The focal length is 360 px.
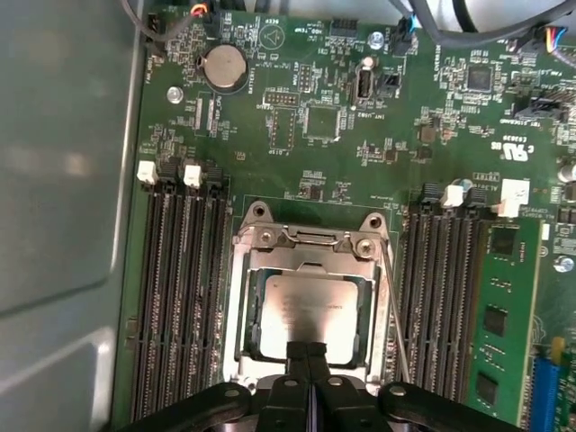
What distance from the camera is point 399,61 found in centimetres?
17.2

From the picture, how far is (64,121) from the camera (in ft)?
0.404

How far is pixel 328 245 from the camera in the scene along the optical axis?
16.6cm

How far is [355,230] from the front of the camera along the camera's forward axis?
0.168 meters

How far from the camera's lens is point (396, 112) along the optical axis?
17.2cm

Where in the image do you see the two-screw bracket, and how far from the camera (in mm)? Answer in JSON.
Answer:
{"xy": [311, 238], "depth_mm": 167}

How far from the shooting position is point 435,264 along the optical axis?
0.169 metres

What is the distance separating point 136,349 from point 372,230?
0.415 feet

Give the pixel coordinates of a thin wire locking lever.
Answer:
(395, 310)

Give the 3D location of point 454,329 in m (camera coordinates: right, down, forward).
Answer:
(0.080, 0.052, 0.167)

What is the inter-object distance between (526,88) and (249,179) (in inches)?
5.57

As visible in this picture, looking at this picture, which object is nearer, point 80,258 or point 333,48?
point 80,258

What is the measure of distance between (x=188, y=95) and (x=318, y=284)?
110 mm

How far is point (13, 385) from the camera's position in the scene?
0.371 feet

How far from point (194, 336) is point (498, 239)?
0.145 m

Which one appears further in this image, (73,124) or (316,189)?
(316,189)

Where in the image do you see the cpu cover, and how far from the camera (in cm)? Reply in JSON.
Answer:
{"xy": [242, 310], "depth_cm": 17.0}

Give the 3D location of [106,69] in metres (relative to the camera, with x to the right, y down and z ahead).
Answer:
(-0.074, -0.062, 0.146)

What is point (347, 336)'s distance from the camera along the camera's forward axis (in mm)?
164

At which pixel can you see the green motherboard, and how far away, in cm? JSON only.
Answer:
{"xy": [297, 118], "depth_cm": 17.3}

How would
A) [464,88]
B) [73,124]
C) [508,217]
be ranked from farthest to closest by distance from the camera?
[464,88]
[508,217]
[73,124]
